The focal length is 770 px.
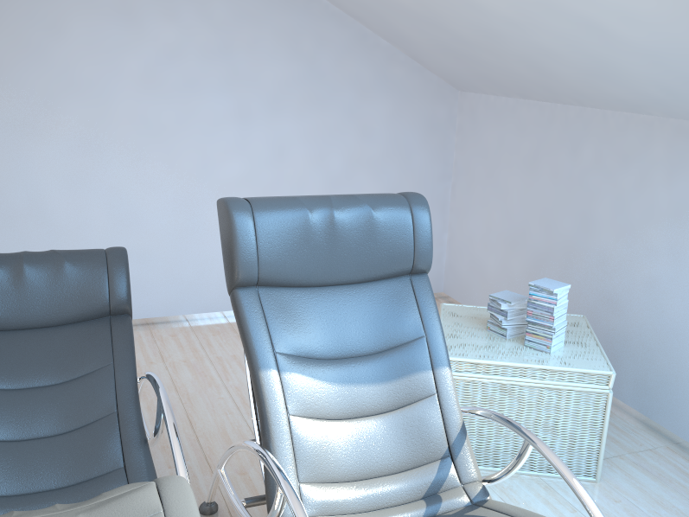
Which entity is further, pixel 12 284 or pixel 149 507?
pixel 12 284

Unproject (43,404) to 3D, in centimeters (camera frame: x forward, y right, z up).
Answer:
(260, -101, -49)

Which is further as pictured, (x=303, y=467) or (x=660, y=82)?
(x=660, y=82)

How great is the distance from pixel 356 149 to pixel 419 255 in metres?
2.55

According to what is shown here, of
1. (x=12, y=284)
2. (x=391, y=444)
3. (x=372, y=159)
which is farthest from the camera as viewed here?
(x=372, y=159)

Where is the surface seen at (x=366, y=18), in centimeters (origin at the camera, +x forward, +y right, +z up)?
(471, 13, 147)

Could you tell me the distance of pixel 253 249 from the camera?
8.06ft

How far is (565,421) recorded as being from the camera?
323cm

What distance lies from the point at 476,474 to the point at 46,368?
1.52m

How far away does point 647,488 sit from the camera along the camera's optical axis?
3238 mm

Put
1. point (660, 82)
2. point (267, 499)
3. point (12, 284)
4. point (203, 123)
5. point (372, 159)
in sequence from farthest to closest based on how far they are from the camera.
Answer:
1. point (372, 159)
2. point (203, 123)
3. point (660, 82)
4. point (12, 284)
5. point (267, 499)

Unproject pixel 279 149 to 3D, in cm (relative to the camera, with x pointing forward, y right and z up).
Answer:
(492, -41, 70)

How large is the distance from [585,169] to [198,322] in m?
2.56

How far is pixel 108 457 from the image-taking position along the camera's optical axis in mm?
2502

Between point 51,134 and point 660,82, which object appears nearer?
point 660,82

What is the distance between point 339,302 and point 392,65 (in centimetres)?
286

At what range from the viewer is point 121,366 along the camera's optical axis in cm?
273

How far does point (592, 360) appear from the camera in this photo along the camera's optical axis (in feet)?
10.7

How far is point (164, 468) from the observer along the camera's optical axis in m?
3.25

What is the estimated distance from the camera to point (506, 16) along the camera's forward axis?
11.1ft

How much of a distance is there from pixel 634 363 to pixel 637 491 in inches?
32.5

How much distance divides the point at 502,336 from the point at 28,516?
7.32ft

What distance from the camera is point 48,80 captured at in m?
4.32
